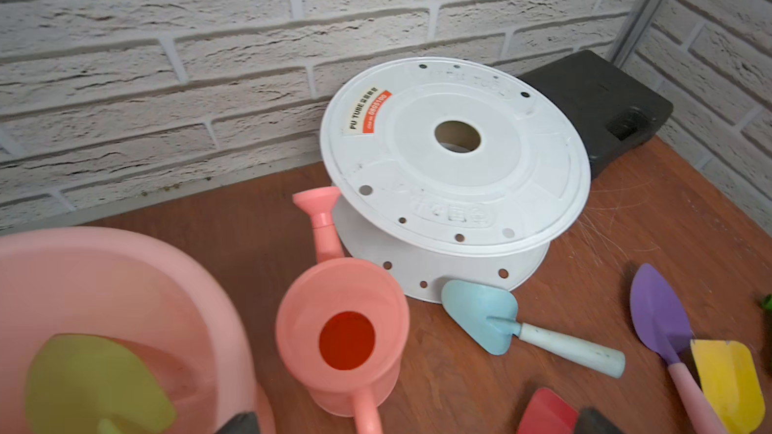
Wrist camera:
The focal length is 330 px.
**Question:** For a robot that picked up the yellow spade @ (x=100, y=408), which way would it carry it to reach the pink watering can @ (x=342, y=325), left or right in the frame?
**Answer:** right

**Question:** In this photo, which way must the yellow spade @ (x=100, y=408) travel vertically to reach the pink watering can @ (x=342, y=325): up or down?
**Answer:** up

